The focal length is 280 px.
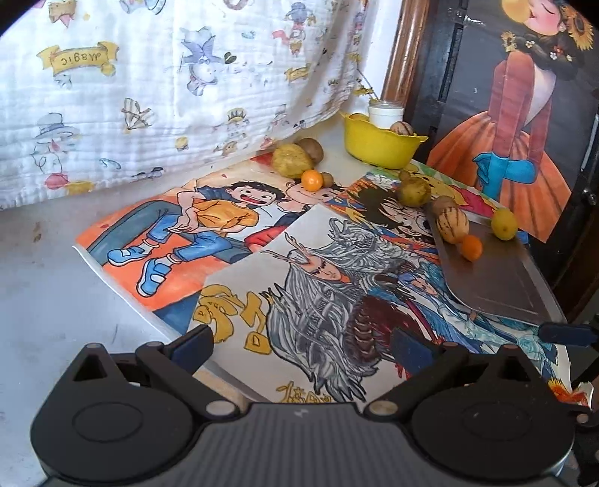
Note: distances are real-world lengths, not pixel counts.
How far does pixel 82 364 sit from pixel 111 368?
1.3cm

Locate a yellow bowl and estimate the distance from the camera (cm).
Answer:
[378, 144], 54.0 cm

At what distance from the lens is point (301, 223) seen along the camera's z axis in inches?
12.06

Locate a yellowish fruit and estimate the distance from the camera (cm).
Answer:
[292,161], 40.6 cm

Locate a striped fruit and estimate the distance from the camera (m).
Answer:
(453,225), 0.339 m

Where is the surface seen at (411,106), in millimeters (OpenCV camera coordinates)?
(378, -522, 792)

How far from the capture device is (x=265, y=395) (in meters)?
0.134

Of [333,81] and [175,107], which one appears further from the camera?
[333,81]

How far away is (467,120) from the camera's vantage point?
0.734 meters

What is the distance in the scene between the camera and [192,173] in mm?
326

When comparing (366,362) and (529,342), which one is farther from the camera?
(529,342)

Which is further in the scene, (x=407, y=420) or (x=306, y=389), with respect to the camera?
(x=306, y=389)

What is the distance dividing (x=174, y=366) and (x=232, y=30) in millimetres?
306

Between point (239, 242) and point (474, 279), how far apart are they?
0.282 m

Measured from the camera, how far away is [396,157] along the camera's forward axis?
560 mm

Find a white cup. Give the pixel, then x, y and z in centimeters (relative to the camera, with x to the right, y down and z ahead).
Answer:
(386,112), at (18.3, -31.8, 52.2)

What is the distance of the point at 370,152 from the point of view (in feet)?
1.846

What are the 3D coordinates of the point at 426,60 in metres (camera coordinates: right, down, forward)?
(0.427, -0.678, 0.691)

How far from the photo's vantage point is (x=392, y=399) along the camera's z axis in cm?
6.1

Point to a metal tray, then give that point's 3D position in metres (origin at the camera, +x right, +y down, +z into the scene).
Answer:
(494, 277), at (0.263, 0.024, 0.311)

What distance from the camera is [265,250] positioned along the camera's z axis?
26.1 cm

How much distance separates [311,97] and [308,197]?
0.225 m

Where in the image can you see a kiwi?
(311,150)
